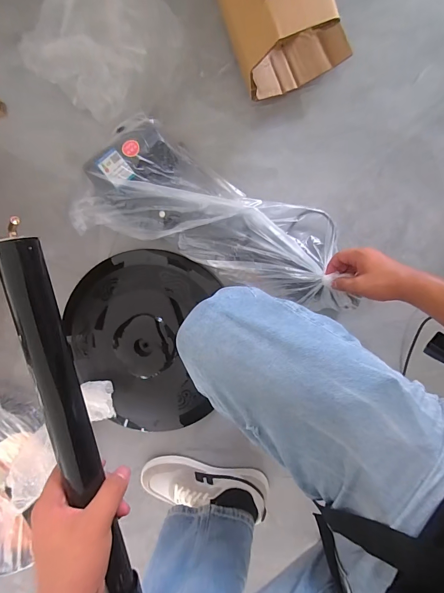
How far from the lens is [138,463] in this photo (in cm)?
72.7

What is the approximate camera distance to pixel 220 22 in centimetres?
59.3

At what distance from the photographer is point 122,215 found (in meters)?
0.600

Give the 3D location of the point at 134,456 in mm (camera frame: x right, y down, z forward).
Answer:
(-195, 356, 723)

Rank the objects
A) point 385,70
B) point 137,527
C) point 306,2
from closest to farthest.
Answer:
point 306,2 < point 385,70 < point 137,527

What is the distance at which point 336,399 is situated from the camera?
0.354 metres

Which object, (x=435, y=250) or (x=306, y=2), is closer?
(x=306, y=2)

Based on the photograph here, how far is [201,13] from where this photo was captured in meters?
0.586

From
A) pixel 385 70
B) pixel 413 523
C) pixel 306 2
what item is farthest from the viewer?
pixel 385 70

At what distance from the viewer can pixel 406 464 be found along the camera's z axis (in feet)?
1.112

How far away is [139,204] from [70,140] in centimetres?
24.3

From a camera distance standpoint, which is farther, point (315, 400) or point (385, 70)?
point (385, 70)

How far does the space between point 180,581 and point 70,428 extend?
35.2 cm

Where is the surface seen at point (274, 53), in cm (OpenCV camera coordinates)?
(10.0, -46.2, 61.6)

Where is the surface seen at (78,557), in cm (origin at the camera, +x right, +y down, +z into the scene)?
(-12.2, 22.2, 27.6)

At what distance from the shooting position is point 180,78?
61.3cm

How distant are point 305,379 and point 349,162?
18.81 inches

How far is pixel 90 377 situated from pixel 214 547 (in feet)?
1.283

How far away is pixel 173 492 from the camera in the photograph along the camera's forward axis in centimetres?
68.8

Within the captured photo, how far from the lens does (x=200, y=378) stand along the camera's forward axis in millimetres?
446

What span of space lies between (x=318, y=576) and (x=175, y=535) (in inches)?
10.10

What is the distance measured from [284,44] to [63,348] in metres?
0.666

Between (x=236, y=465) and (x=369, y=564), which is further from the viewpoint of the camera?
(x=236, y=465)
